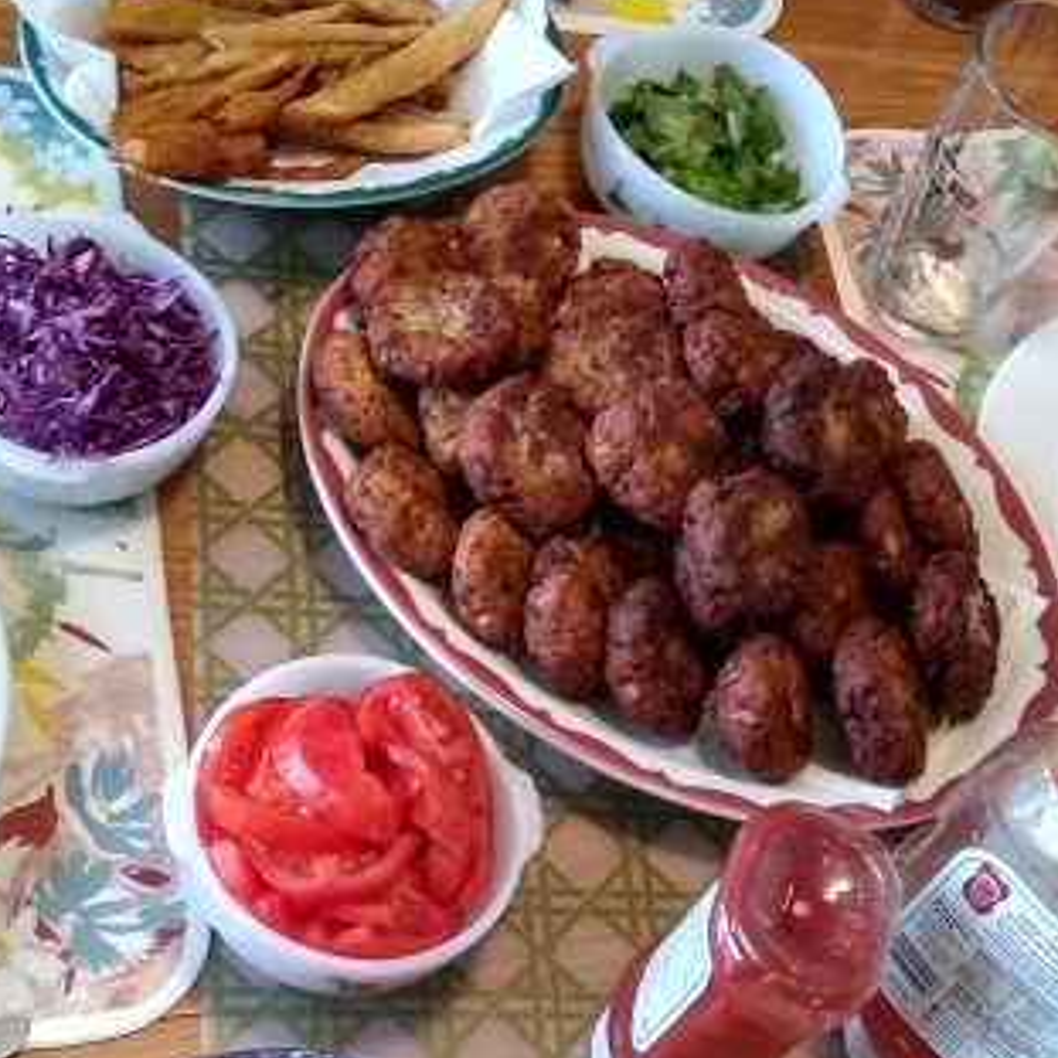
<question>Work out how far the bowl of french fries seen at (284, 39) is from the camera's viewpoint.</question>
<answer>122.2cm</answer>
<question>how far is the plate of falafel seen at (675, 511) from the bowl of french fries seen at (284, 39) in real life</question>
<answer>28.1cm</answer>
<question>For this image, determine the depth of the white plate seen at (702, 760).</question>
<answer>106.2cm</answer>
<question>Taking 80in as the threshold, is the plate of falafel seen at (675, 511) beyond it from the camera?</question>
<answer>No</answer>
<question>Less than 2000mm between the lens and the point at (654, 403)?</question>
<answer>Yes</answer>
